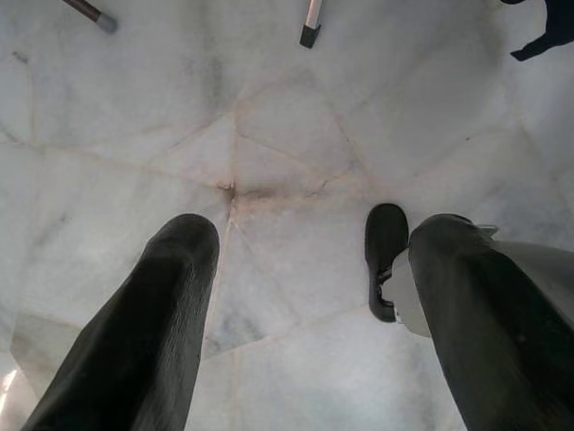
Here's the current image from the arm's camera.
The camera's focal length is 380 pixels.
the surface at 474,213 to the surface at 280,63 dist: 0.39 metres
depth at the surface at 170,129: 0.65 metres
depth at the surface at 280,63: 0.63 metres
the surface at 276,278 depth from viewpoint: 0.65 metres
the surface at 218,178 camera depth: 0.65 metres
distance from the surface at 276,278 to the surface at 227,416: 0.26 metres
